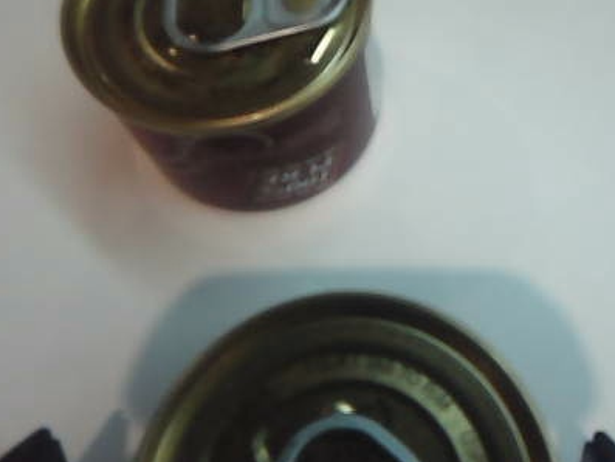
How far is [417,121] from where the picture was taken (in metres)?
0.15

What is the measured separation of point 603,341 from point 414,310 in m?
0.05

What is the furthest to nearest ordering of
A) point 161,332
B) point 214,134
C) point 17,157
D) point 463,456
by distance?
point 17,157 > point 161,332 > point 214,134 > point 463,456

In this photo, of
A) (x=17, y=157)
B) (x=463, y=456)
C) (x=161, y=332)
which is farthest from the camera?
(x=17, y=157)

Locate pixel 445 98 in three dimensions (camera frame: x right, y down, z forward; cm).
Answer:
(3.1, -3.0, 15.5)

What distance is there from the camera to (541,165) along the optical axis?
0.477 ft

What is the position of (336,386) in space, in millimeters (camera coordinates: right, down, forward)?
(4, 21, 99)

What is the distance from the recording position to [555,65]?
154 millimetres

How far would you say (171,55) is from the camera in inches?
4.93

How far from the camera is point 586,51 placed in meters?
0.15

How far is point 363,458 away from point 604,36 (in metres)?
0.11

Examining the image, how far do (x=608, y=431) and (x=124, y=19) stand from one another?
114 mm

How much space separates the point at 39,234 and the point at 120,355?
34mm

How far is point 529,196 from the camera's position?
0.470ft

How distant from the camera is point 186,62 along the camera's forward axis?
0.407 feet

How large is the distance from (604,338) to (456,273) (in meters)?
0.03

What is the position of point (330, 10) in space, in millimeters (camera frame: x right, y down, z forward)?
(4, -39, 123)

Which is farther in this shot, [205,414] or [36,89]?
[36,89]

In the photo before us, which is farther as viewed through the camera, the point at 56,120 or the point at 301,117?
the point at 56,120

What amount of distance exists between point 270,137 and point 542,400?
69 millimetres

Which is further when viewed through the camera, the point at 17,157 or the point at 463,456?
the point at 17,157

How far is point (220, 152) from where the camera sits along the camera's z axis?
0.411 feet

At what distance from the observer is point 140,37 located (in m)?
0.13
